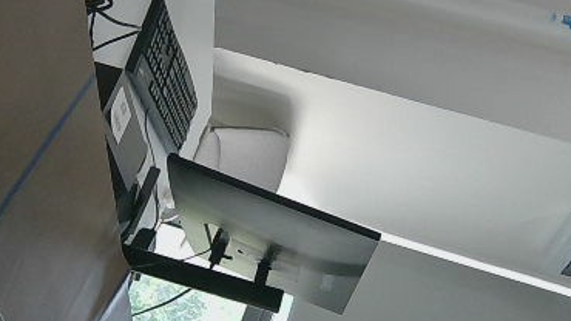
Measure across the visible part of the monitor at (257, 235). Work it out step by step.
Real size ~ 31.6 cm
Endpoints: (174, 203), (362, 275)
Size in pixels = sqrt((362 - 174)**2 + (275 - 203)**2) = 201 px
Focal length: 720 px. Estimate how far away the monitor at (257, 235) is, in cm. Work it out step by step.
Distance = focal length * real size / size in pixels = 720 * 31.6 / 201 = 113.2 cm
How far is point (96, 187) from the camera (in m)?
0.862
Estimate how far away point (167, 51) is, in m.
1.262
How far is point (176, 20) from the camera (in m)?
1.309
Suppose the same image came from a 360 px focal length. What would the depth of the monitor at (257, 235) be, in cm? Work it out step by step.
Distance = focal length * real size / size in pixels = 360 * 31.6 / 201 = 56.6 cm
